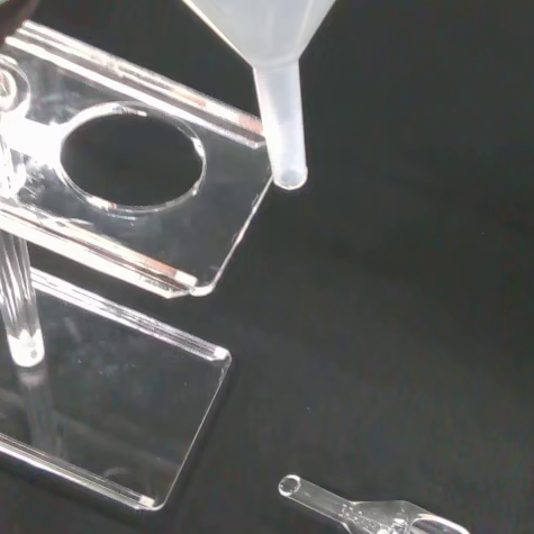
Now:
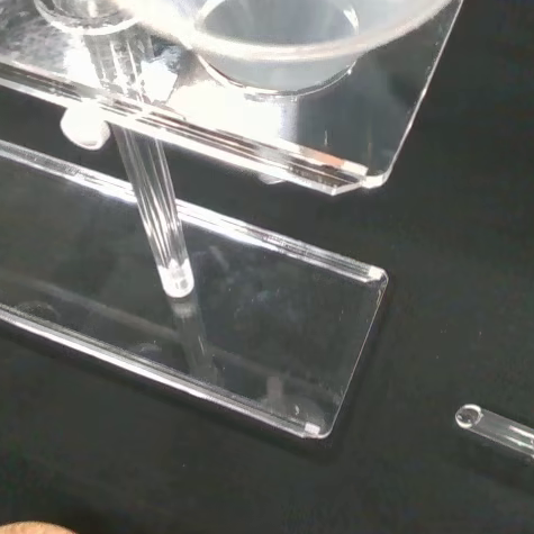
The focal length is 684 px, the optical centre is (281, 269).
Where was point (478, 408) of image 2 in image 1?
[298, 478]
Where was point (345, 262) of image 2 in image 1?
[194, 341]
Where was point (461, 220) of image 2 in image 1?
[300, 308]
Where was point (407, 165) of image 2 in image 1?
[257, 254]
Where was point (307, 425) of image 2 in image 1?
[142, 497]
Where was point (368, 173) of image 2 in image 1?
[196, 284]
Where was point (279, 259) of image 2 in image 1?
[131, 334]
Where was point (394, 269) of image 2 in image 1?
[237, 350]
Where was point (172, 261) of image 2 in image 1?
[23, 331]
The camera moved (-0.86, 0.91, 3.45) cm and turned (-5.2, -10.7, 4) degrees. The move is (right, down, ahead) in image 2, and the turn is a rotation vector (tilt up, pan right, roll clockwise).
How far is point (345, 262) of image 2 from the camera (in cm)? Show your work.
Same point in image 1: (194, 341)
Lens distortion: small
Without the rotation = (194, 341) rotated by (5.2, 10.7, -4) degrees = (325, 280)
Parallax in x = 325 - 345 = -20 px
Pixels from centre = 325 - 281 = 44 px
Depth = (focal length × move right - pixels from centre × move ahead) / parallax = (684 × (-0.86) - 44 × 3.45) / (-20) = (-588.24 - 151.8) / (-20) = -740.04 / (-20) = 37.0 cm
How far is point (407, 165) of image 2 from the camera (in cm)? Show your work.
Same point in image 1: (257, 254)
Lens distortion: small
Without the rotation = (257, 254) rotated by (5.2, 10.7, -4) degrees = (383, 188)
Parallax in x = 383 - 407 = -24 px
Pixels from centre = 383 - 281 = 102 px
Depth = (focal length × move right - pixels from centre × move ahead) / parallax = (684 × (-0.86) - 102 × 3.45) / (-24) = (-588.24 - 351.9) / (-24) = -940.14 / (-24) = 39.2 cm
